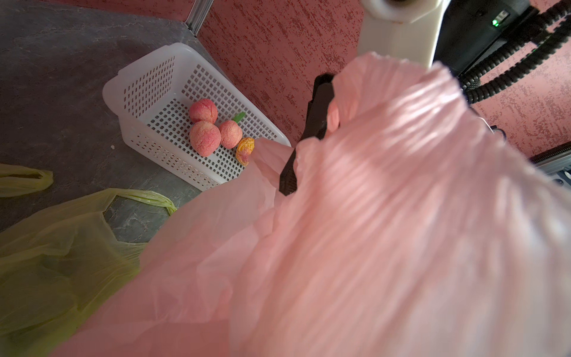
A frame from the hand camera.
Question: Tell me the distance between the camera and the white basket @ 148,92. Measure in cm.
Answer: Roughly 38.1 cm

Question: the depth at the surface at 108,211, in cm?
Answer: Roughly 29.9 cm

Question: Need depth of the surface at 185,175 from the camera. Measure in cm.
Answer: Roughly 38.6 cm

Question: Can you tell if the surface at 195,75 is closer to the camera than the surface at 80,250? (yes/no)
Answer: No

